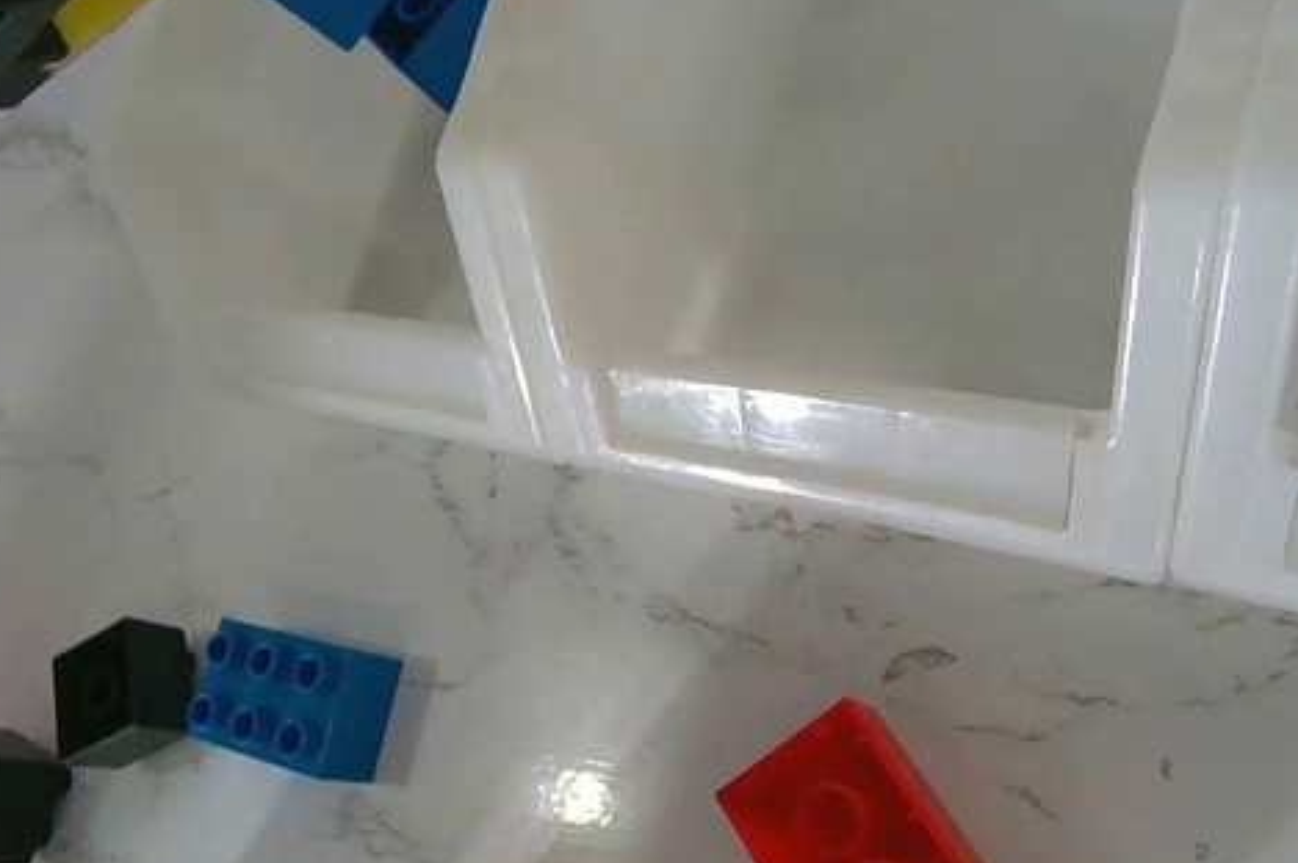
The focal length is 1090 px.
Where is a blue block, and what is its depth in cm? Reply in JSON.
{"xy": [291, 701], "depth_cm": 26.4}
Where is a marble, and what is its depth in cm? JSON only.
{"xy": [15, 471], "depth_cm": 37.4}
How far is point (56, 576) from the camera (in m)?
0.349
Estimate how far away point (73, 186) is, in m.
0.400
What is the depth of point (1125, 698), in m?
0.197
